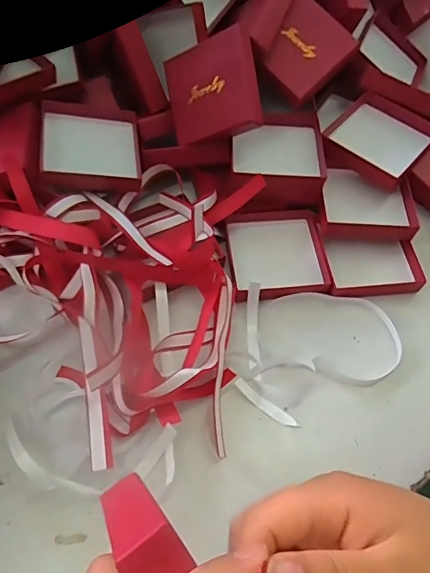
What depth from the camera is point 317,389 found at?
38.5 cm

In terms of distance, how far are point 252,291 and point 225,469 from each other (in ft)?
0.50

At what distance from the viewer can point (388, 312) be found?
42.2 centimetres

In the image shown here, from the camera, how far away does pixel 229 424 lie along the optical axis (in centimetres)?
36.5

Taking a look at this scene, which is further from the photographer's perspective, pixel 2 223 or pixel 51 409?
pixel 2 223

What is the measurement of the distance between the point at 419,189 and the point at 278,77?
192mm

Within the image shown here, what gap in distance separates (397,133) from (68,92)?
1.182 feet

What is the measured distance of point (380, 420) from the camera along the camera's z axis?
375 mm

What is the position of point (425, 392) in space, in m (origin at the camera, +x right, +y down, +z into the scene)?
(0.184, 0.093, 0.392)

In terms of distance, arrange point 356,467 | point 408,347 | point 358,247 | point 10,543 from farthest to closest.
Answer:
point 358,247 → point 408,347 → point 356,467 → point 10,543

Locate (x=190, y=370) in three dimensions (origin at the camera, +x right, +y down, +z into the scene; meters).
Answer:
(-0.019, 0.067, 0.357)

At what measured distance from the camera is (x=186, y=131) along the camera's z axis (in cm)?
45.4

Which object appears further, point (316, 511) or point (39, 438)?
point (39, 438)

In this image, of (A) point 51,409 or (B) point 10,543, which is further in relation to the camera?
(A) point 51,409

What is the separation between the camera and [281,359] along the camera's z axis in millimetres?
396

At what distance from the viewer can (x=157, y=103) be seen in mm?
479

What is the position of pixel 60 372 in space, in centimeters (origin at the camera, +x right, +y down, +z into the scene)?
(-13.1, 7.4, 38.2)

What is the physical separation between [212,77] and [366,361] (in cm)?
30.4

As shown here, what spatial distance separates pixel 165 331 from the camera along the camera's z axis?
0.40 meters

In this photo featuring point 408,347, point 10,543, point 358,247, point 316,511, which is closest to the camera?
point 316,511

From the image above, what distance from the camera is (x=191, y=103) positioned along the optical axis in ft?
1.46

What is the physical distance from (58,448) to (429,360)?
12.86 inches

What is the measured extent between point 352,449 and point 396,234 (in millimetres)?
211
